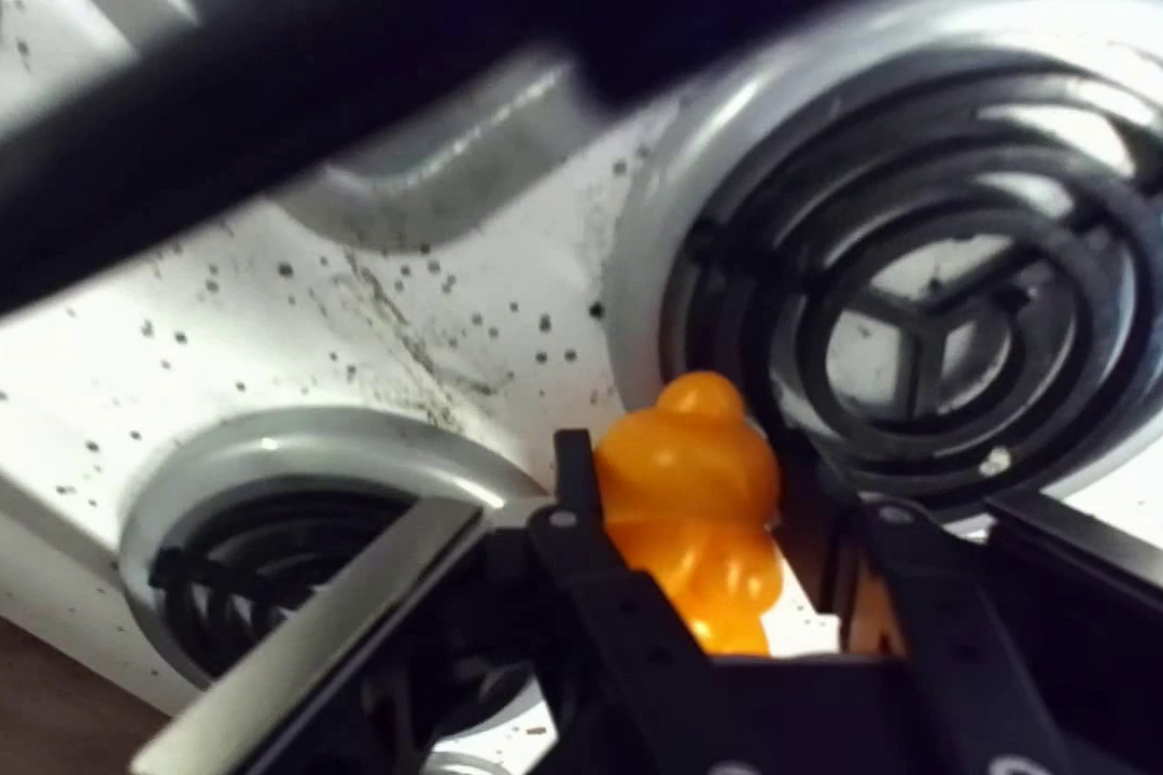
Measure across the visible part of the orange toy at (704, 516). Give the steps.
True size ≈ 4.6 cm
Endpoints: (643, 411), (763, 618)
Apparent size = sqrt((763 - 643)^2 + (618 - 411)^2) = 239 px
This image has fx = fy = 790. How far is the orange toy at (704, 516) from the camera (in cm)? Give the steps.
Depth = focal length * true size / apparent size = 790 * 4.6 / 239 = 15.2 cm
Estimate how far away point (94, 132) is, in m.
0.16
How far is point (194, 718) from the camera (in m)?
0.08
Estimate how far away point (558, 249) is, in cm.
16.9
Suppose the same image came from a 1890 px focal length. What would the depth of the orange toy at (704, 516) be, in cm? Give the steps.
Depth = focal length * true size / apparent size = 1890 * 4.6 / 239 = 36.4 cm
